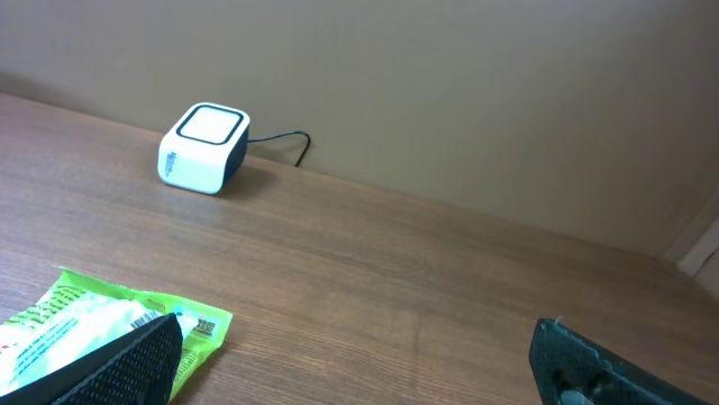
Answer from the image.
1. How far should the hand move laterally to line up with the larger green snack pouch?
A. 18.7 cm to the left
B. 18.7 cm to the right
A
2. How far does the hand need to go straight ahead to be even with the larger green snack pouch?
A. 12.4 cm
B. 44.0 cm
C. 23.3 cm
D. 83.0 cm
A
